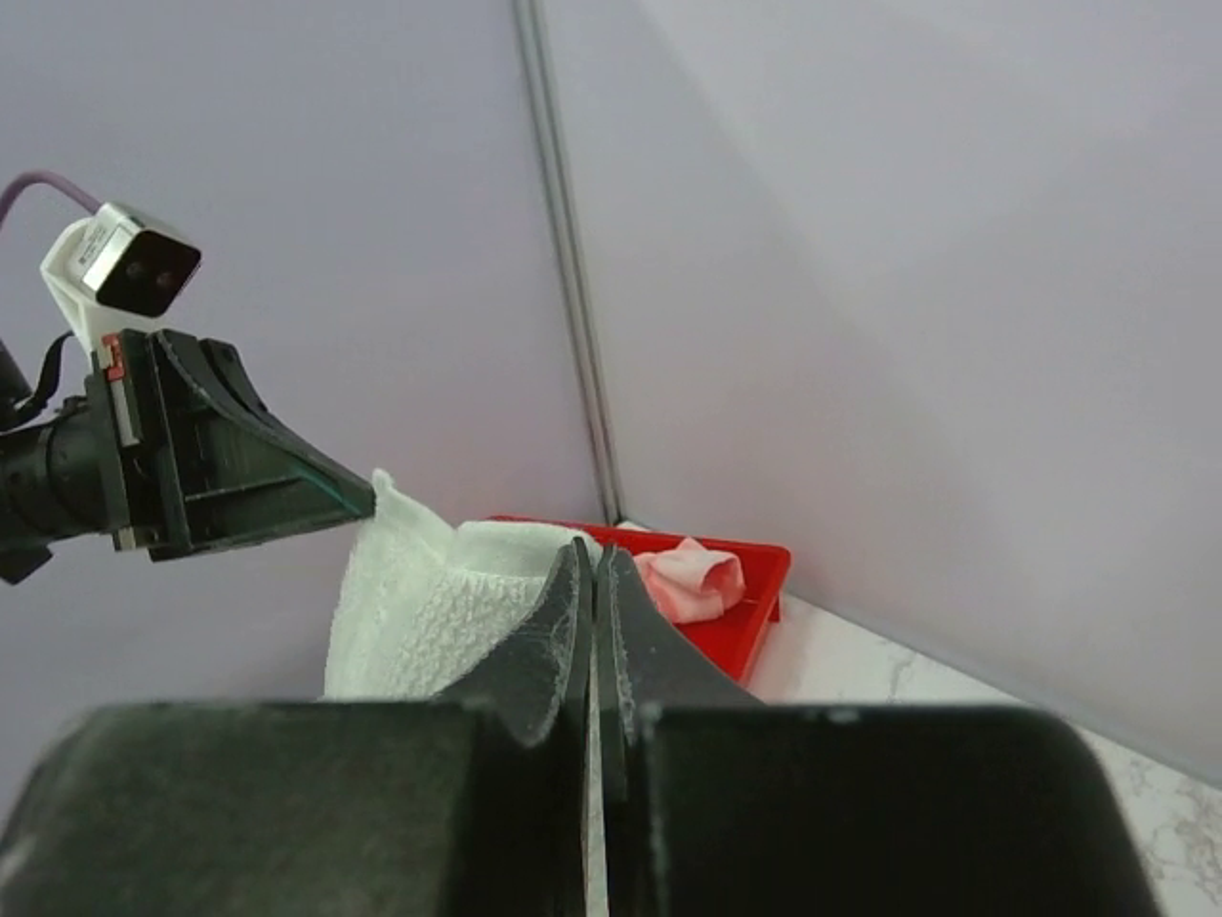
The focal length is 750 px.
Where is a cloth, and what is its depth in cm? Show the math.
Pixel: (694, 583)
Opposite edges: (681, 542), (707, 620)
Size in pixels = √((707 − 681)² + (620 − 542)²) = 82 px
True size ≈ 9.7 cm
Depth = focal length × true size ÷ size in pixels = 750 × 9.7 ÷ 82 = 88.7 cm
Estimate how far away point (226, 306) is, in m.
0.783
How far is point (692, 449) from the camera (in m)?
1.006
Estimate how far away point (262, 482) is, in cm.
32.6
